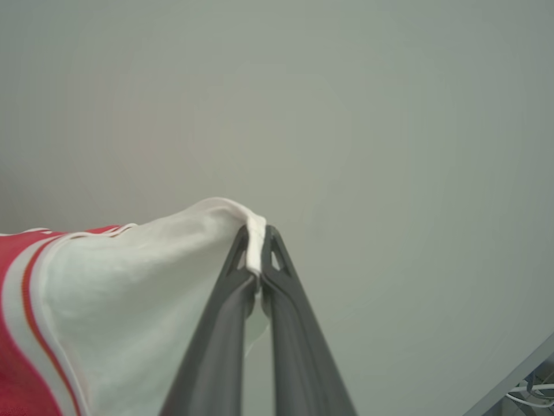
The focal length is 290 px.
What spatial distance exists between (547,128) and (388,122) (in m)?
0.180

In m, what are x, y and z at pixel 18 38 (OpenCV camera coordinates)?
(-0.256, -0.169, 0.246)

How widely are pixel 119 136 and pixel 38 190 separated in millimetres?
125

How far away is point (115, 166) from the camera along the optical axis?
0.965ft

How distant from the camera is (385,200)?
1.156 feet

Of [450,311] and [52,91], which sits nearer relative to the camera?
[52,91]

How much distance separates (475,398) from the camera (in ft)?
1.456

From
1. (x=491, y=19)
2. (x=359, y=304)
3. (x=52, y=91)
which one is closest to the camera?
(x=52, y=91)

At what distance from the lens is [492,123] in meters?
0.328

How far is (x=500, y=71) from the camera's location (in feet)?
1.038

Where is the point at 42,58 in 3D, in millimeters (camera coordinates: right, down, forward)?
(-234, -150, 254)

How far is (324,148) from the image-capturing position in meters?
0.334

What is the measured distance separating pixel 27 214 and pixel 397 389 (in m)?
0.561

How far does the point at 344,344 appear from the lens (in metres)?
0.400

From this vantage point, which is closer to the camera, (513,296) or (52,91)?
(52,91)

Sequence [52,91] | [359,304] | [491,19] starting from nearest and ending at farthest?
1. [52,91]
2. [491,19]
3. [359,304]

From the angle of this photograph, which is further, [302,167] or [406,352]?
[406,352]

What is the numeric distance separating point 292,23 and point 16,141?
32.8 centimetres

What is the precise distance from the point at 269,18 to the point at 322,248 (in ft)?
0.885

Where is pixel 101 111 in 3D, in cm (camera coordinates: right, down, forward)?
(-18.2, -10.0, 27.4)

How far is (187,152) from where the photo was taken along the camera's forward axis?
0.299 meters

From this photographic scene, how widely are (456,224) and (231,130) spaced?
0.951 ft

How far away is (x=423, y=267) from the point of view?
37.8 cm
